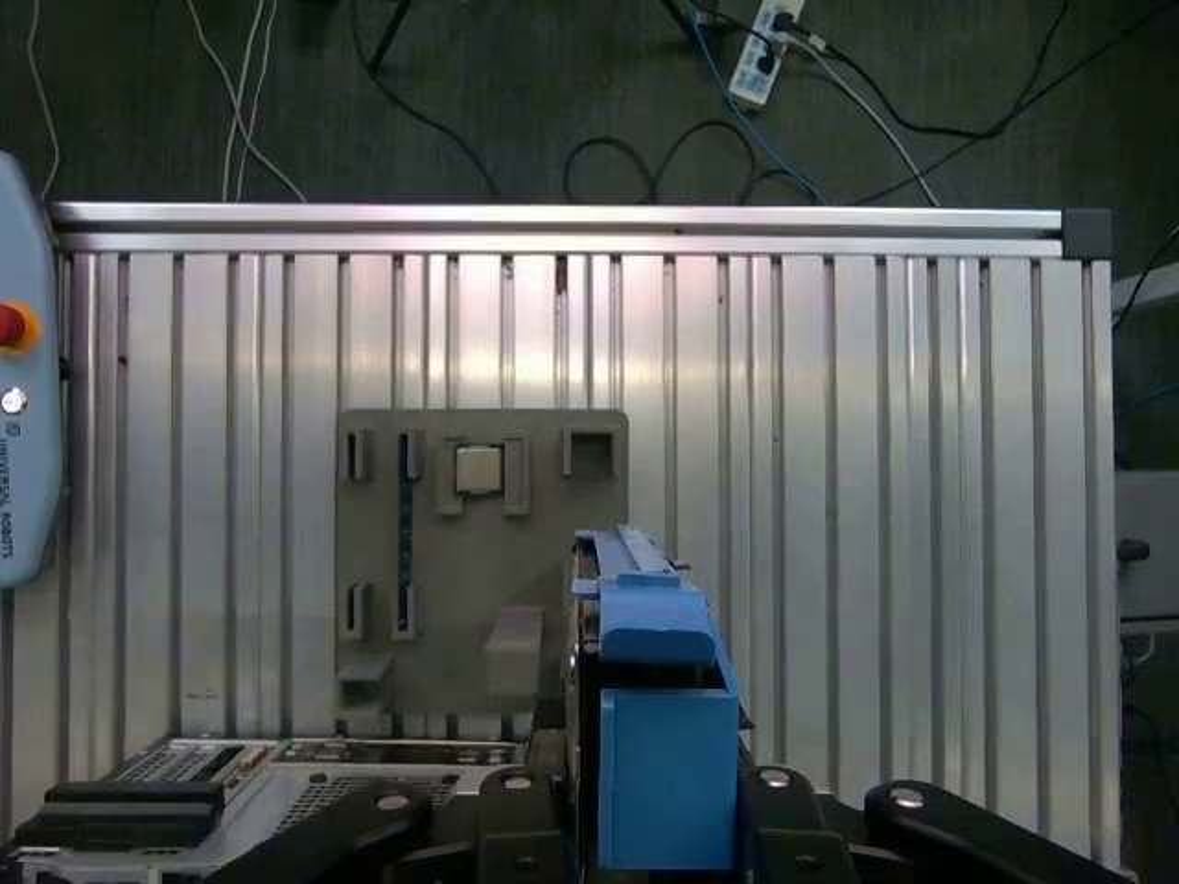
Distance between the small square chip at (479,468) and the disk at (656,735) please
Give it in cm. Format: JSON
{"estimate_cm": 41.7}

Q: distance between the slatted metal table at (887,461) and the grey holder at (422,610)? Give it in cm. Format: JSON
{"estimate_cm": 35.8}

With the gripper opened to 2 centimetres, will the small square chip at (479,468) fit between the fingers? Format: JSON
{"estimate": false}

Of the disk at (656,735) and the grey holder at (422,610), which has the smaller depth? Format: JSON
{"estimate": "disk"}

